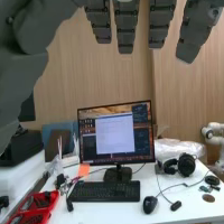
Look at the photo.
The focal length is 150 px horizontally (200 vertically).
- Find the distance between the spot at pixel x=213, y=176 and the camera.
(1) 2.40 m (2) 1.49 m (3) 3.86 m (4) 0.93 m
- 4
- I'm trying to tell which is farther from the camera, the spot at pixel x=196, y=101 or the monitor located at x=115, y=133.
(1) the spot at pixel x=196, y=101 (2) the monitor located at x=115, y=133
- 1
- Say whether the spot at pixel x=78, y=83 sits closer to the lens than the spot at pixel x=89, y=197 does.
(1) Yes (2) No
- 2
